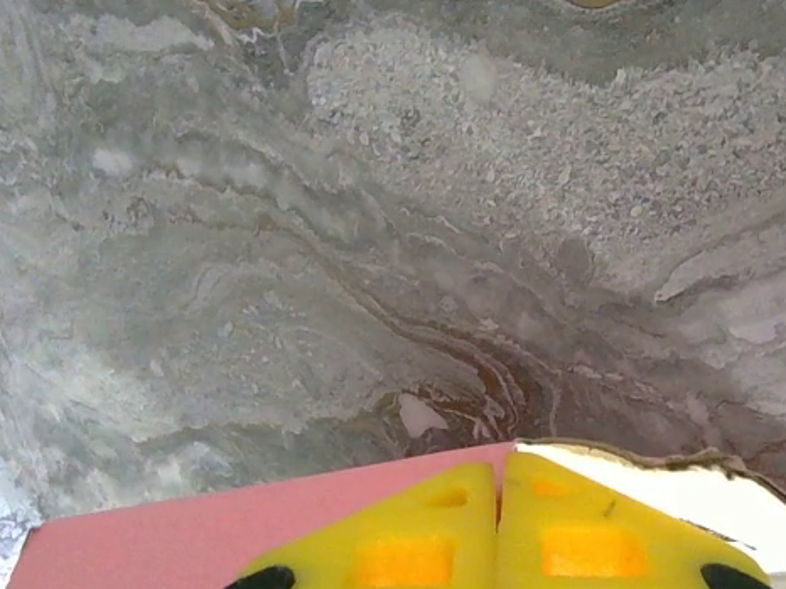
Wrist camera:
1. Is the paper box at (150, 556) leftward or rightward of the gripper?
Left.
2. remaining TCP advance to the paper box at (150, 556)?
46 millimeters.
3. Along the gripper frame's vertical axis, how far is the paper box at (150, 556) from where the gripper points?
Down 69 millimeters.
